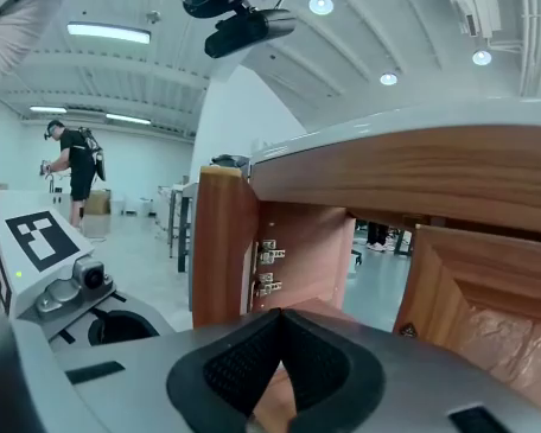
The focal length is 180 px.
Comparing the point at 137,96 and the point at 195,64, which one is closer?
the point at 195,64

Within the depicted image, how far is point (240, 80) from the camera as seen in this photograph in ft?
11.774

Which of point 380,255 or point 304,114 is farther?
point 304,114

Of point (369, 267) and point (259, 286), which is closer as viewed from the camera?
point (259, 286)

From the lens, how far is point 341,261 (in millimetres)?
562

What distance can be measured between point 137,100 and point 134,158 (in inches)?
74.88

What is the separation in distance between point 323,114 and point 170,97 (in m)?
7.304

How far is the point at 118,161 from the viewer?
14.934ft

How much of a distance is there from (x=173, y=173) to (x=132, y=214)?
1870mm

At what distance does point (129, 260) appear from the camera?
163.9 cm

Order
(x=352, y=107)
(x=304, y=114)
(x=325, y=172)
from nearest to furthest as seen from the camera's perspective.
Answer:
1. (x=325, y=172)
2. (x=352, y=107)
3. (x=304, y=114)

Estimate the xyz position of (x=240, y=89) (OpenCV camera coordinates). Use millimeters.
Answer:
(-722, -2918, 3622)

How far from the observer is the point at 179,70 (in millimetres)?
2609

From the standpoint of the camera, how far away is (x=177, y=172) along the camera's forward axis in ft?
18.242

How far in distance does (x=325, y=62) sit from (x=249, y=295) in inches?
333.21

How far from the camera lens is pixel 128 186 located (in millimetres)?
4845

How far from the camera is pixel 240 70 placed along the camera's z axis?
356.0cm

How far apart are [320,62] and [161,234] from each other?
798.3 centimetres

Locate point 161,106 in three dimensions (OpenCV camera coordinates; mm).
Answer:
(-2876, -2895, 3924)

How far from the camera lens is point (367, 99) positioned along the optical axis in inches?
247.45

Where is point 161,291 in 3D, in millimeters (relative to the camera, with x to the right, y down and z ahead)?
(-848, 574, 1222)

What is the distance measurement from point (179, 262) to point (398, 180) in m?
1.820

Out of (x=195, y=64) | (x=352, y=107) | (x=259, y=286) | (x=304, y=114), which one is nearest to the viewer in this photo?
(x=259, y=286)
